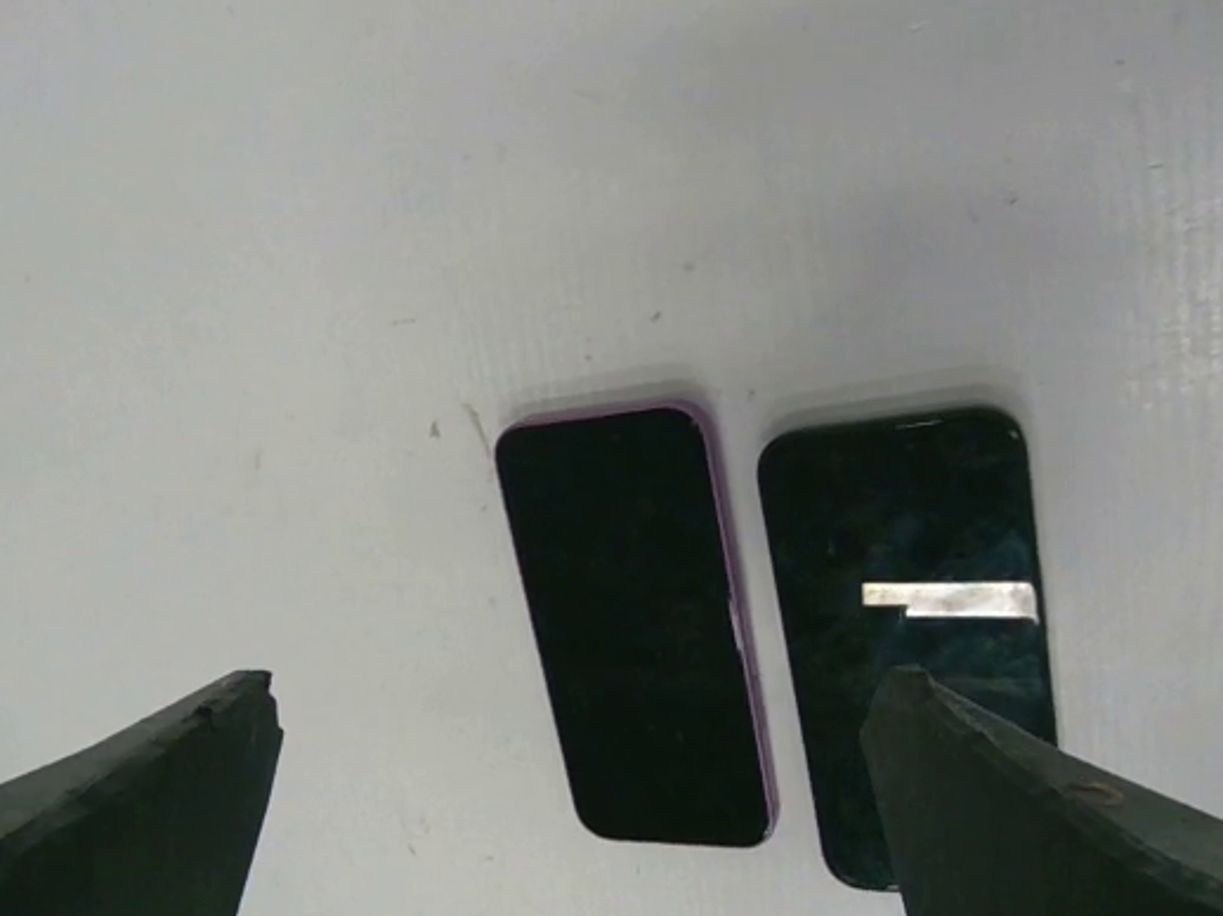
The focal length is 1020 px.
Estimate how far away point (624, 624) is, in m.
0.320
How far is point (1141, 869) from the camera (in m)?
0.087
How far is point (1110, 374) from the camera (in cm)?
25.2
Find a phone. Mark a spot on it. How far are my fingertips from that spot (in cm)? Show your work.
Where the fingertips would meet: at (578, 685), depth ≈ 14.9 cm
Phone: at (610, 485), depth ≈ 30.6 cm
Forward = object depth − fingertip depth = 30.6 − 14.9 = 15.7 cm
Right of the fingertips ≈ 0.8 cm
Down from the fingertips ≈ -4.1 cm
Total distance = √(forward² + right² + down²) = √(15.7² + 0.8² + (-4.1)²) = 16.2 cm
